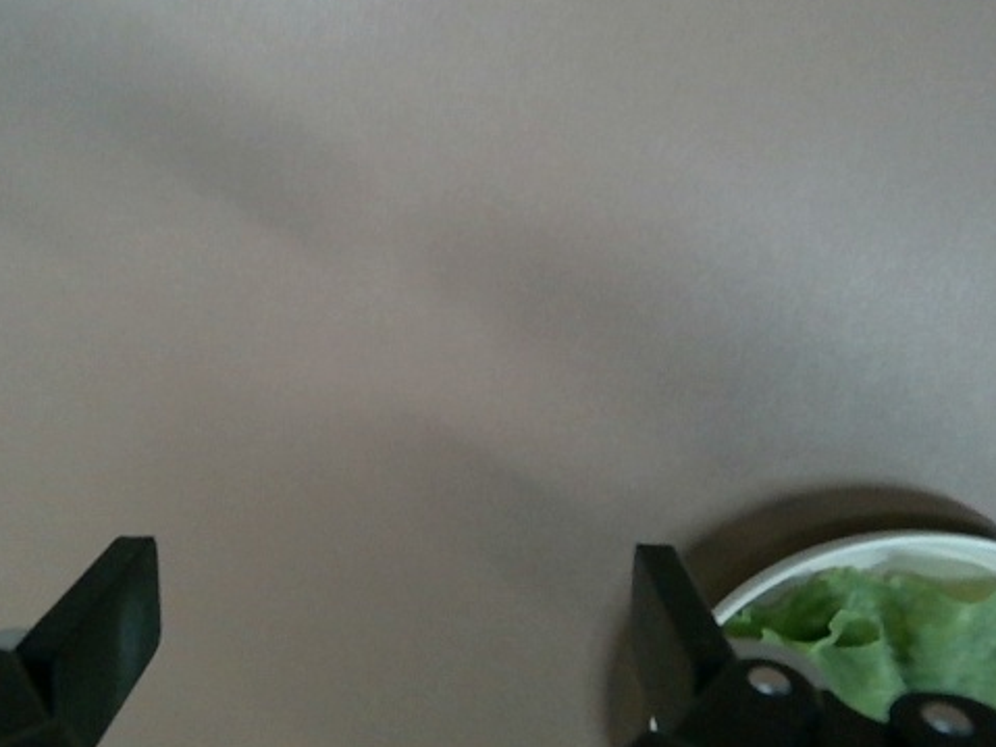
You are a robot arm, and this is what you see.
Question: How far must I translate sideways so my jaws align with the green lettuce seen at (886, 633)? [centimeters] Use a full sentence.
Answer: The sideways correction needed to align the end effector with the green lettuce seen at (886, 633) is 18.2 centimeters right.

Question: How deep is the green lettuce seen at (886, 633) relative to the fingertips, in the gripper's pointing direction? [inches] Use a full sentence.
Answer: To be level with the green lettuce seen at (886, 633), the gripper must still advance 5.6 inches.

